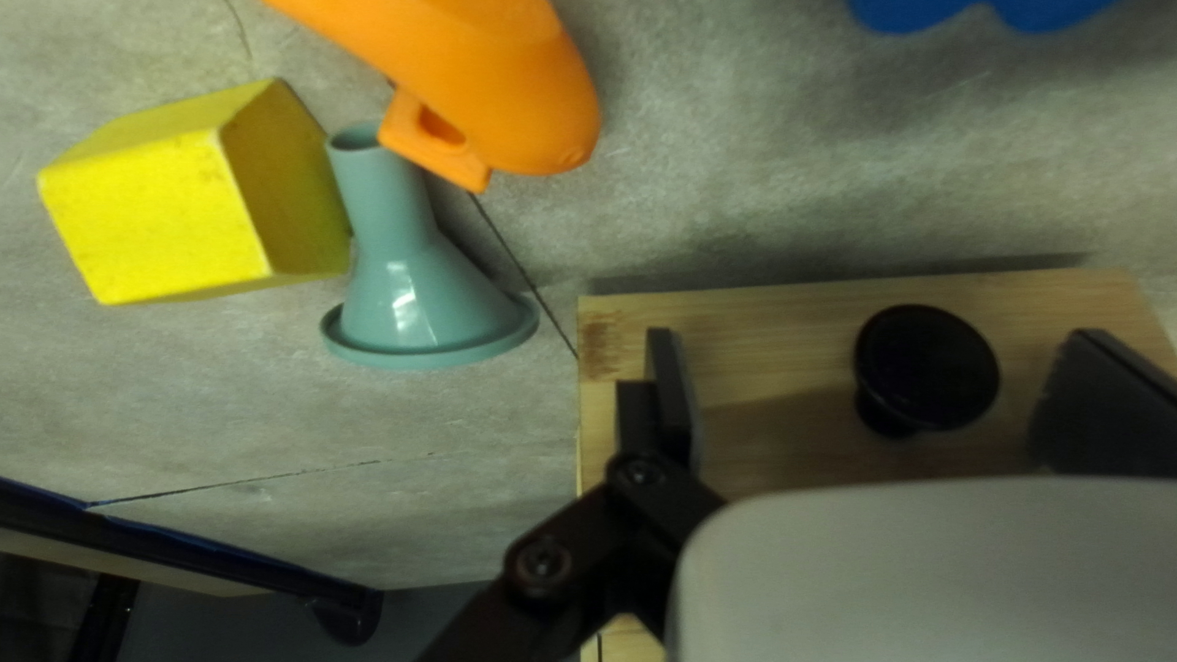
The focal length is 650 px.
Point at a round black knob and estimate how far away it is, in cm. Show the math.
Location: (925, 365)
Edges: (856, 379), (995, 355)
Size in the image = √((995 - 856)² + (379 - 355)²) = 141 px
True size ≈ 3.4 cm
Depth = focal length · true size / size in the image = 650 · 3.4 / 141 = 15.7 cm
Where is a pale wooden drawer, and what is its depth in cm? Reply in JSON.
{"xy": [761, 320], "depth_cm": 17.7}
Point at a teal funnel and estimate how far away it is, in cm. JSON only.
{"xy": [406, 275], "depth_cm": 14.4}
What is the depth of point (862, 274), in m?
0.199
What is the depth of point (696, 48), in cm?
13.0
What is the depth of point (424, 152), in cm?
12.6
